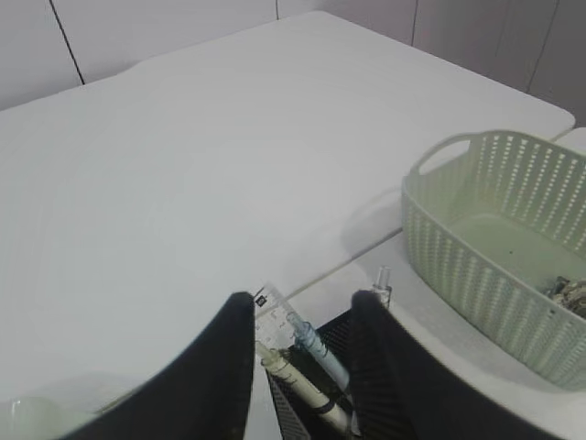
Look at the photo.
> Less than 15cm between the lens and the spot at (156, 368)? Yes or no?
no
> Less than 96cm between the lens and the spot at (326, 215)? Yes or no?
yes
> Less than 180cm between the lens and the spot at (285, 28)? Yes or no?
yes
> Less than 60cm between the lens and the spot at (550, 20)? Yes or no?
no
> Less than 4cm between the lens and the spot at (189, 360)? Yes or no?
no
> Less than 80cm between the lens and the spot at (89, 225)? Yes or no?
yes
